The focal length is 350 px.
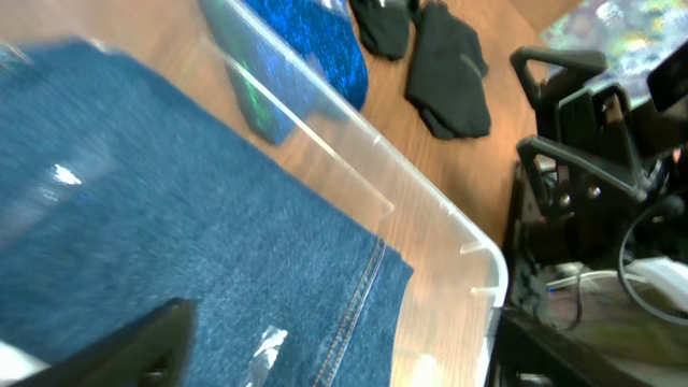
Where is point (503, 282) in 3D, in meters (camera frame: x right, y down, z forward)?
(0.120, 0.066, 0.263)

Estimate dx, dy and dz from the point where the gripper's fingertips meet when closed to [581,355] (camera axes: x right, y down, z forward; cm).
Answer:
(4.5, -0.4, -3.0)

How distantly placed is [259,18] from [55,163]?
0.752ft

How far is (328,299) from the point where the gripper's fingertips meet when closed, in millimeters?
143

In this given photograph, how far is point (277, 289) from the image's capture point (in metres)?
0.221

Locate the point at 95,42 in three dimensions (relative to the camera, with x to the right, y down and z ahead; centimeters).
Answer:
(-21.4, -13.0, 29.5)

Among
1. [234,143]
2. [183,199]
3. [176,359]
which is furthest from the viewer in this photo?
[234,143]

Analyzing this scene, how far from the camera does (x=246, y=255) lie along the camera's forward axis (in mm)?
221

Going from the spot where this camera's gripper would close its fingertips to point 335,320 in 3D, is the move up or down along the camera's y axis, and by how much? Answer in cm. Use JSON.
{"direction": "down", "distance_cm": 4.9}

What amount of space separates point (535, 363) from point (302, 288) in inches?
6.74

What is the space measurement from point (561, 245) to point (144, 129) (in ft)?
1.513

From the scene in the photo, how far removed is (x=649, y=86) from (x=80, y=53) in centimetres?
41.1

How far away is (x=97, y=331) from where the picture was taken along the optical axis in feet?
0.579

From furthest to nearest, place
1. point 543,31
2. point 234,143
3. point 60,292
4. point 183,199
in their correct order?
point 543,31 → point 234,143 → point 183,199 → point 60,292

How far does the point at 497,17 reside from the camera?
71.2 cm

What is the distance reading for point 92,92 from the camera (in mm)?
210

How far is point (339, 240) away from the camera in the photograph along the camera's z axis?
0.838 feet

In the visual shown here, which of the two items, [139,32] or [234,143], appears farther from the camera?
[139,32]

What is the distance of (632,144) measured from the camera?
27.2cm

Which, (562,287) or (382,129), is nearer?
(382,129)

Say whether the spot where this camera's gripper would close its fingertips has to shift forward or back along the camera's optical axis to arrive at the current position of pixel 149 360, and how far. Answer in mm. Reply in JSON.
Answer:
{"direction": "back", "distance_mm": 21}

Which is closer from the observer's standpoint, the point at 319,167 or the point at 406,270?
the point at 406,270

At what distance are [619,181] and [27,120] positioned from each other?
1.210 ft

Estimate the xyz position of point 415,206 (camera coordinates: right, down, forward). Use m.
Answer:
(0.054, 0.010, 0.270)

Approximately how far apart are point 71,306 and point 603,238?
1.525ft

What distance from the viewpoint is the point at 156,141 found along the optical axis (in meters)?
0.222

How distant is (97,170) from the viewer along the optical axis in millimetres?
197
